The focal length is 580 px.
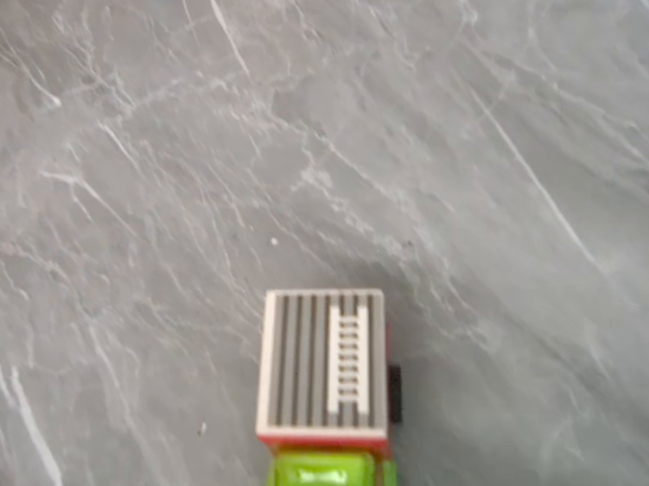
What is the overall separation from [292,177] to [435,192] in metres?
0.045

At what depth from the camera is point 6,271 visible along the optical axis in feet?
0.594

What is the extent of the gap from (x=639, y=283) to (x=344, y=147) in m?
0.092

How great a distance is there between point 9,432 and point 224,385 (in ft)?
0.196

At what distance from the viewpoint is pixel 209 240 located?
17.8 centimetres

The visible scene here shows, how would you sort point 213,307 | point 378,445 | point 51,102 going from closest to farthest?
point 378,445 < point 213,307 < point 51,102

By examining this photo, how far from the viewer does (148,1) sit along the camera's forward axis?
225mm

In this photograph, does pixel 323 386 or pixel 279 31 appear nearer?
pixel 323 386

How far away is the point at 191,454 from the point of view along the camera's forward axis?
0.153 m

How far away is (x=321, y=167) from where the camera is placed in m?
0.184

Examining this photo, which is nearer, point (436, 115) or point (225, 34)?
point (436, 115)

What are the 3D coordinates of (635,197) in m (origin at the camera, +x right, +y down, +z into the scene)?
(0.090, -0.013, 0.169)

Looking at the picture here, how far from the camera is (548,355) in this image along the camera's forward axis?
15.4cm

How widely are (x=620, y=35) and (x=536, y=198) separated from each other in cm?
6.8

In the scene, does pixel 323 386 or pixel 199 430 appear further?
pixel 199 430

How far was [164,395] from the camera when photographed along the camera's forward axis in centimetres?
16.0

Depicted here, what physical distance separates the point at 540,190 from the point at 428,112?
0.043m

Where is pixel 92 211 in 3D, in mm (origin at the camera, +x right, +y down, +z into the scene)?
(-75, -10, 187)

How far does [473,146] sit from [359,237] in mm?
46

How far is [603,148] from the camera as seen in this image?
17.7cm

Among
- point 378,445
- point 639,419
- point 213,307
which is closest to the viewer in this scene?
point 378,445

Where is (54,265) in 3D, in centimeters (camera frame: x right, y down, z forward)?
(-8.4, 0.6, 18.0)

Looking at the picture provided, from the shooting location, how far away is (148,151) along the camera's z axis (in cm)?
19.4
